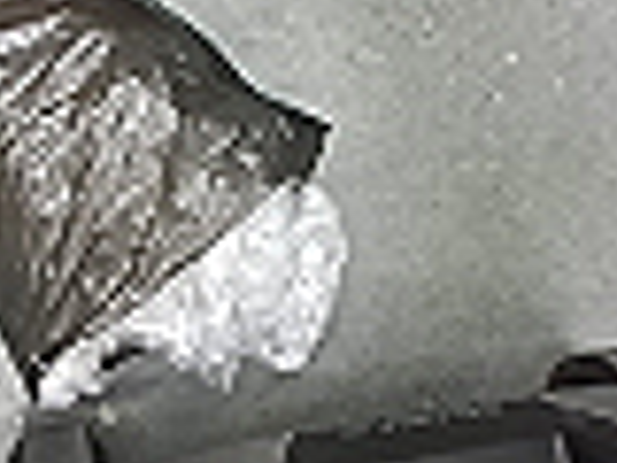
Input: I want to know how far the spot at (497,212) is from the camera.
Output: 827 mm
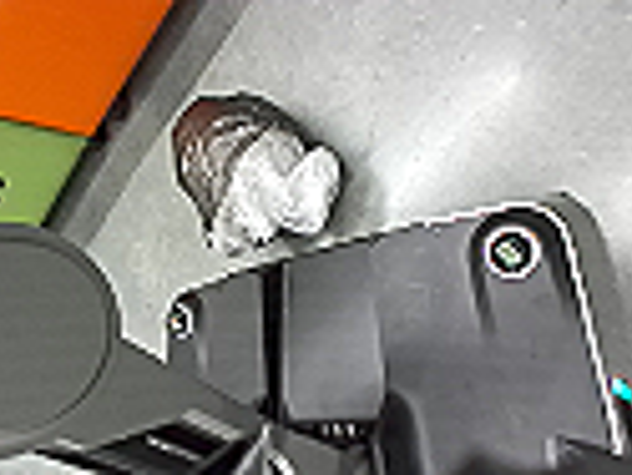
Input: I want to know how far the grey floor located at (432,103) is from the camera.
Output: 821 mm
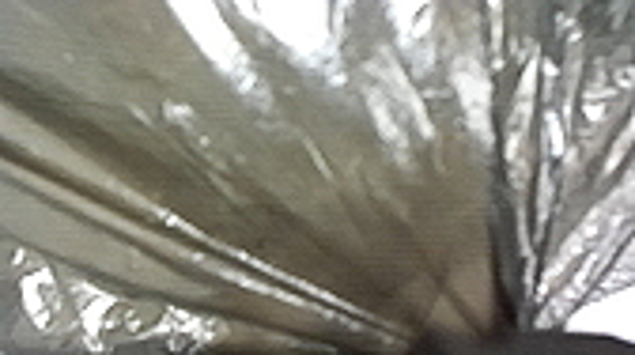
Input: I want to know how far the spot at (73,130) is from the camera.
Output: 124 mm
